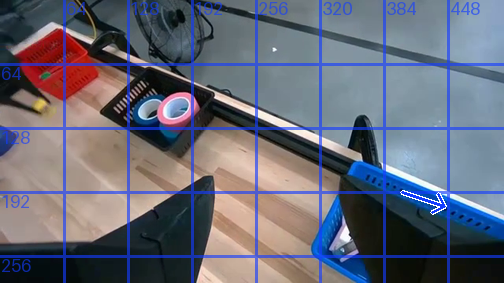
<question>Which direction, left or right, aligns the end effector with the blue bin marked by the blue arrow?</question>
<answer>right</answer>
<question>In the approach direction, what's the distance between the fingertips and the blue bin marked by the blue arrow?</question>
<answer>about 11.9 cm</answer>
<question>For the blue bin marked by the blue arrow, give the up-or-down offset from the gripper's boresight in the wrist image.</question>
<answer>9.5 cm down</answer>
